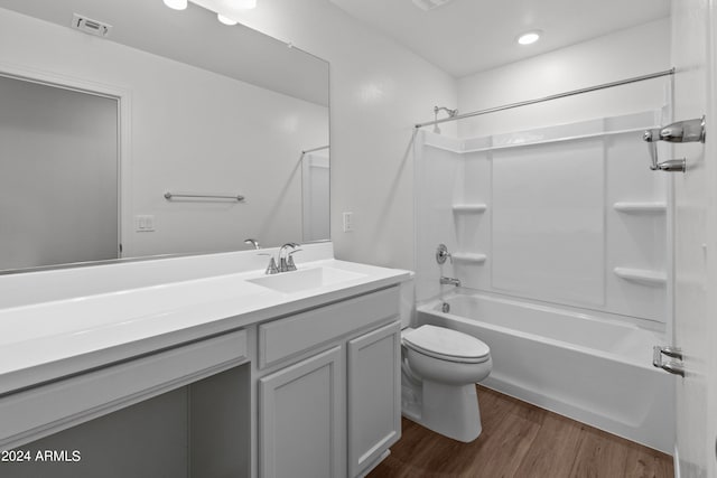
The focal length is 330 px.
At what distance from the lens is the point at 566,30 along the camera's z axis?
2.21 metres

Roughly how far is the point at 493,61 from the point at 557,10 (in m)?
0.66

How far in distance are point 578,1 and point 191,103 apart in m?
2.21

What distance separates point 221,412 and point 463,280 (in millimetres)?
2315

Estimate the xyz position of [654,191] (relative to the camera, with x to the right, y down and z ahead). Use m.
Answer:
(1.85, -0.29, 2.05)

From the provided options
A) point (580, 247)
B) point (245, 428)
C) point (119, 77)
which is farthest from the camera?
point (580, 247)

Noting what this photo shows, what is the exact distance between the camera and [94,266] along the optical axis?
3.72 ft

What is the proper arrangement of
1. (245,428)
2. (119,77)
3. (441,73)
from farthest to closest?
(441,73), (119,77), (245,428)

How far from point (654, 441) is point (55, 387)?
7.84ft

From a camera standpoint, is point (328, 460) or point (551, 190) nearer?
point (328, 460)

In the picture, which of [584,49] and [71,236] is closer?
[71,236]

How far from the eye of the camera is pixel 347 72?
1975 millimetres

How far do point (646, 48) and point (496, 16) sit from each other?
103 cm

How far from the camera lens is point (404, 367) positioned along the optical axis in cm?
202

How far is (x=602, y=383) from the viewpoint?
1768 millimetres

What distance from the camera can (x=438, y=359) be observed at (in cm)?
173

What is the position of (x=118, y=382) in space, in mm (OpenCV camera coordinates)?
(-529, 316, 723)

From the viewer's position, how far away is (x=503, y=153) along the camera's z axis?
106 inches

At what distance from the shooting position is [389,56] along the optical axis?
7.43ft

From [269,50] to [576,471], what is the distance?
2.44 metres

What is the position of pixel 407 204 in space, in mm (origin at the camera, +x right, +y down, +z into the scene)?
(358, -255, 2414)

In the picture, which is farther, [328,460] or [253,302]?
[328,460]

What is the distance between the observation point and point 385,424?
146 centimetres
